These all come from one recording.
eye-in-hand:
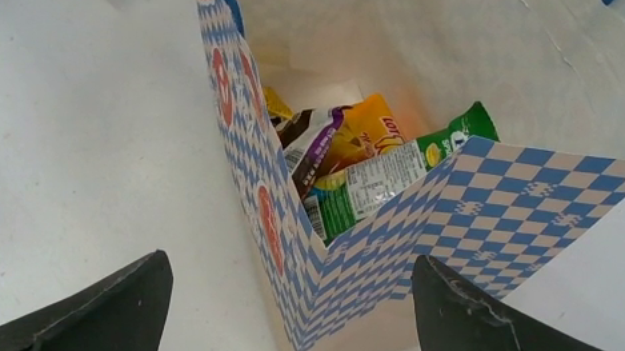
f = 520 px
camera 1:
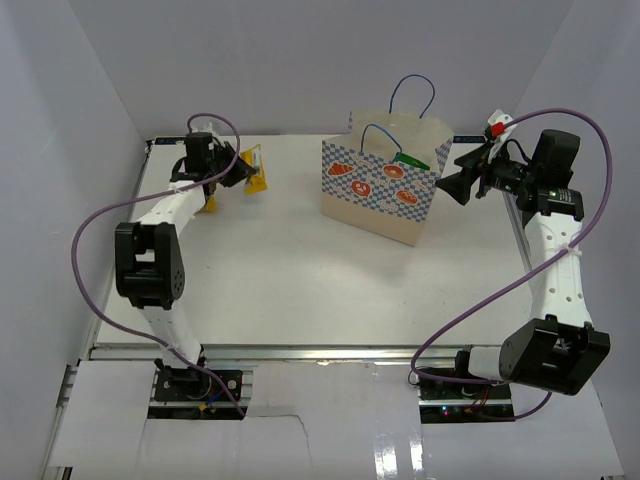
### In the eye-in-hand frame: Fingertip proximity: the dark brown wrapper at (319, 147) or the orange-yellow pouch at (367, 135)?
the dark brown wrapper

